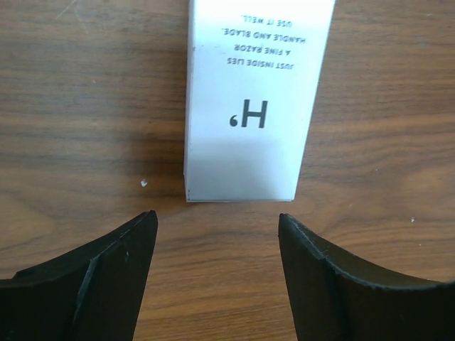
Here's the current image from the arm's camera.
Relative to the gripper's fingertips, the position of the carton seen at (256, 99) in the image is higher.
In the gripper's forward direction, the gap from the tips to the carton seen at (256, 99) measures 19 millimeters.
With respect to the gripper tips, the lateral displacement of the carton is 18 millimeters to the right.
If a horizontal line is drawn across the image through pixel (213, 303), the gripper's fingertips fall above it.
